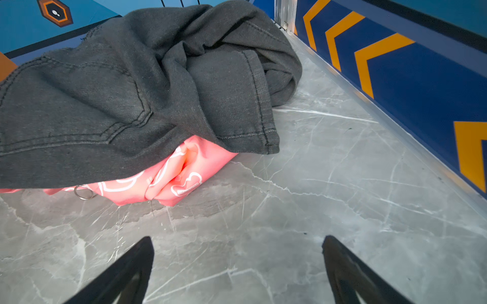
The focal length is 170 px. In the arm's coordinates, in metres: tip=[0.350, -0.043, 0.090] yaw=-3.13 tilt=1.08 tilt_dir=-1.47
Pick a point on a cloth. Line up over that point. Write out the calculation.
Cloth: pixel (170, 74)
Spot straight below the gripper: (250, 255)
Offset right in the image ~ -0.070 m
Offset up in the image ~ 0.153 m
Image right, in the arm's axes = (cos(yaw), sin(yaw)) = (cos(-3.13), sin(-3.13)) = (-1.000, -0.012)
Image up, in the arm's axes = (-sin(yaw), cos(yaw)) = (0.012, -1.000)
Move = offset right * image right + offset up * image up = -0.070 * (-1.000, -0.012) + 0.153 * (0.012, -1.000) = (0.072, -0.152) m
New position = tip + move = (0.350, -0.043) + (0.072, -0.152) = (0.422, -0.195) m
Length of the move = sqrt(0.072**2 + (-0.152)**2) = 0.168 m
Lined up before moving (within 0.02 m)? 0.168 >= 0.02, so no
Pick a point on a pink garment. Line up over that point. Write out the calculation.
Pink garment: pixel (166, 182)
Spot straight below the gripper: (250, 255)
Offset right in the image ~ -0.071 m
Offset up in the image ~ 0.055 m
Image right, in the arm's axes = (cos(yaw), sin(yaw)) = (cos(-3.13), sin(-3.13)) = (-1.000, -0.012)
Image up, in the arm's axes = (-sin(yaw), cos(yaw)) = (0.012, -1.000)
Move = offset right * image right + offset up * image up = -0.071 * (-1.000, -0.012) + 0.055 * (0.012, -1.000) = (0.072, -0.054) m
New position = tip + move = (0.350, -0.043) + (0.072, -0.054) = (0.422, -0.097) m
Length of the move = sqrt(0.072**2 + (-0.054)**2) = 0.090 m
Lined up before moving (within 0.02 m)? 0.090 >= 0.02, so no
